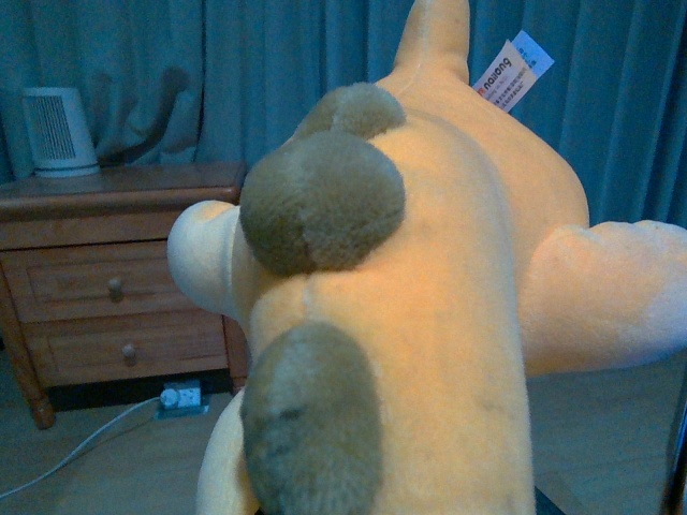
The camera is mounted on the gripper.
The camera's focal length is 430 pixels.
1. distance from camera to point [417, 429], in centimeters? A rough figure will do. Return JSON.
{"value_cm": 7}
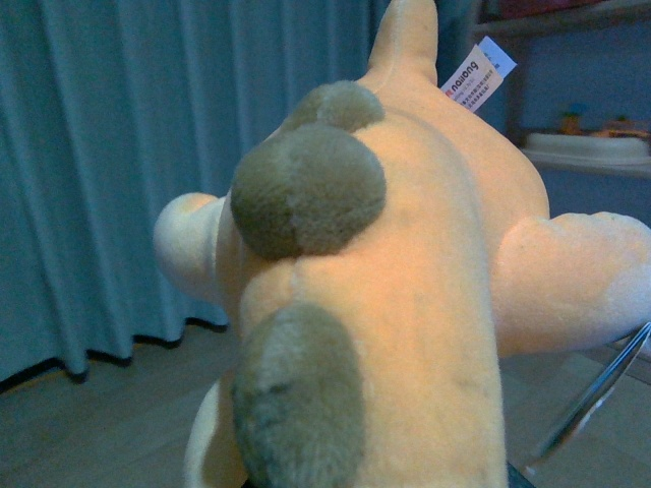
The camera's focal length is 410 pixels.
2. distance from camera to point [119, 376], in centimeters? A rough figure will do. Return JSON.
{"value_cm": 94}
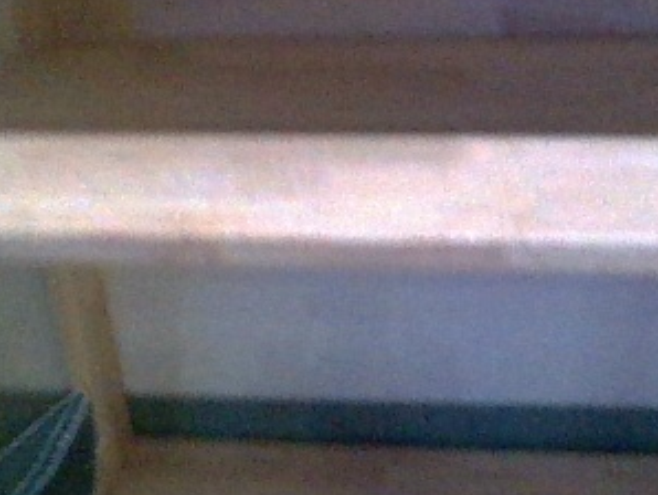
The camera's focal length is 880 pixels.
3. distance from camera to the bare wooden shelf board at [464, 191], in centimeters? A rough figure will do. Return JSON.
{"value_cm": 41}
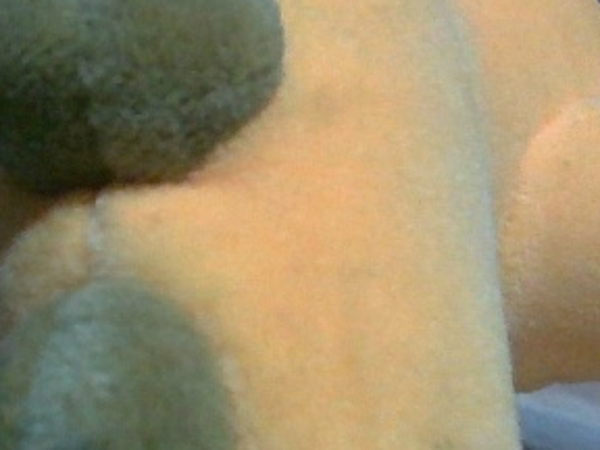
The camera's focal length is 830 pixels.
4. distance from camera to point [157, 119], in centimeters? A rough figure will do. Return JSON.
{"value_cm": 6}
